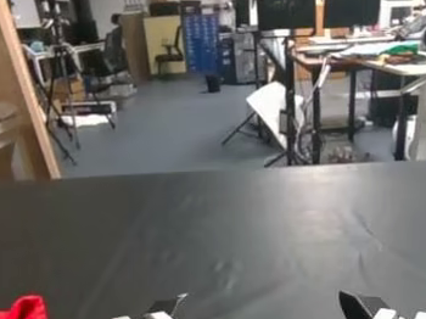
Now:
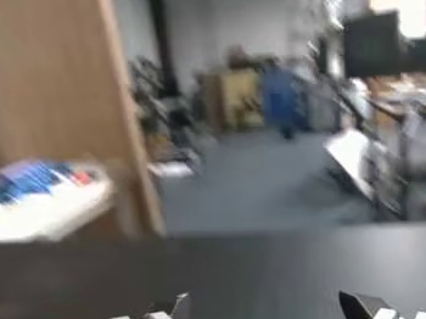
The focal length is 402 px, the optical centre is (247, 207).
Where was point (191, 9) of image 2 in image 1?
out of view
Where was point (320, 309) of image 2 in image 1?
[178, 246]
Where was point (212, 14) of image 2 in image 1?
out of view
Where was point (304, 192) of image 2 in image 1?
[226, 145]
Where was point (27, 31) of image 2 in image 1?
out of view
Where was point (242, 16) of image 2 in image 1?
out of view
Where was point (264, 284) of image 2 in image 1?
[131, 225]
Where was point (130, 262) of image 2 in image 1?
out of view
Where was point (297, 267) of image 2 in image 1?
[168, 208]
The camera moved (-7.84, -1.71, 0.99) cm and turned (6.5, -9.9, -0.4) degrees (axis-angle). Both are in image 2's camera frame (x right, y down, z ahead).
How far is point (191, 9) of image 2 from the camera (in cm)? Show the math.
In image 1: out of view, so can't triangulate
Depth by eye ≈ 621.0 cm
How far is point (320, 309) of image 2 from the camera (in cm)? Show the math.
In image 1: (178, 246)
Lens distortion: small
Without the rotation = (178, 246) rotated by (-6.5, 9.9, 0.4) degrees = (247, 292)
Parallax in x = 247 - 320 = -73 px
Pixels from centre = 247 - 247 = 0 px
Depth = (focal length * move right - pixels from centre * move ahead) / parallax = (402 * (-7.84) - 0 * 0.99) / (-73) = (-3151.68 - 0) / (-73) = -3151.68 / (-73) = 43.2 cm
